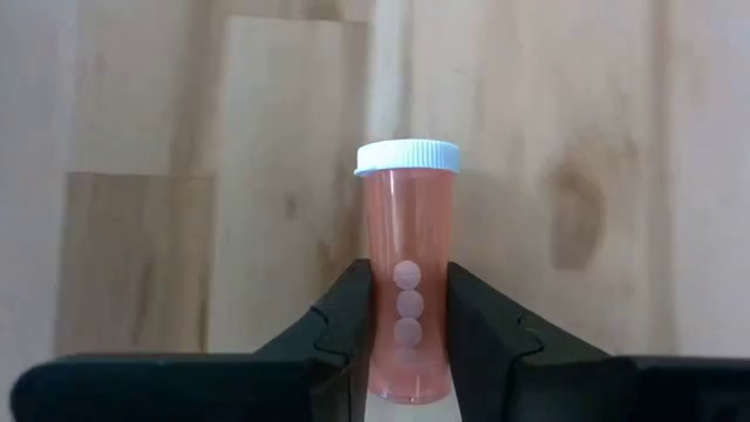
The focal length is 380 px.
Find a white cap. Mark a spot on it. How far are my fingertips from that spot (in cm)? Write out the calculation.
Where the fingertips would meet: at (412, 280), depth ≈ 11.0 cm
White cap: at (407, 158), depth ≈ 9.0 cm
Forward = object depth - fingertip depth = 9.0 - 11.0 = -2.0 cm
Right of the fingertips ≈ -0.3 cm
Down from the fingertips ≈ -3.2 cm
Straight-line distance = √(forward² + right² + down²) = √((-2.0)² + (-0.3)² + (-3.2)²) = 3.8 cm
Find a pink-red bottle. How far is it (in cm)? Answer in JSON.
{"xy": [407, 287], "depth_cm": 9.0}
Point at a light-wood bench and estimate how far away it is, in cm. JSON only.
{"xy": [177, 141], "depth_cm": 11.2}
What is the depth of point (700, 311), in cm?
11.6
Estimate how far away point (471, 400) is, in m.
0.081
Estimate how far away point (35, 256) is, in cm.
10.9
